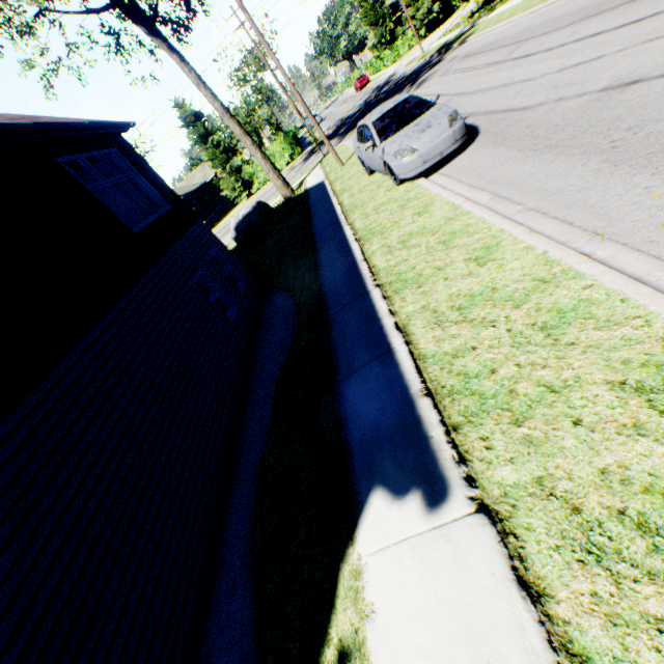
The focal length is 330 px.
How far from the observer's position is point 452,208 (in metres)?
6.14

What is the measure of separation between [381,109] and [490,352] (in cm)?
866

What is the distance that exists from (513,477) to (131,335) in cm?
660

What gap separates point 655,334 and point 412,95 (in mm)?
8890

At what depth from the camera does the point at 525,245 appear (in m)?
4.24

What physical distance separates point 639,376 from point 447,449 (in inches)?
60.9

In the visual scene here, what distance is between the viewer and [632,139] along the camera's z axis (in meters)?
4.57

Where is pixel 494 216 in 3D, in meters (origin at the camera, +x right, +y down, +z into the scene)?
(2.51, -1.79, 5.12)

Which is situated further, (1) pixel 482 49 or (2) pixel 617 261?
(1) pixel 482 49

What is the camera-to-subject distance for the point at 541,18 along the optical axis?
41.4ft

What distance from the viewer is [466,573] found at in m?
2.31

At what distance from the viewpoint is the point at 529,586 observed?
207 cm

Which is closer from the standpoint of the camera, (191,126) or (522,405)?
(522,405)

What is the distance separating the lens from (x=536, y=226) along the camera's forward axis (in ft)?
14.9

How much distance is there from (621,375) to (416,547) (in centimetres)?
208

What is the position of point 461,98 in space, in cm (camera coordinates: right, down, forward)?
(452, -818, 1161)

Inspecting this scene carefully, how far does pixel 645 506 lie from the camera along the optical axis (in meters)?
2.00

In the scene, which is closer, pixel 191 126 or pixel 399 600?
pixel 399 600

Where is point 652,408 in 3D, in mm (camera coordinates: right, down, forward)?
(2228, 531, 2311)

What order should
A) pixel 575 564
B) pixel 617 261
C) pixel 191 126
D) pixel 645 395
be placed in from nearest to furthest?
pixel 575 564 < pixel 645 395 < pixel 617 261 < pixel 191 126

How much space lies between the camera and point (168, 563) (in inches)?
185

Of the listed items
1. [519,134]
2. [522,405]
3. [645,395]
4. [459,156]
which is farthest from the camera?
[459,156]

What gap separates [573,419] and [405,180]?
25.0ft
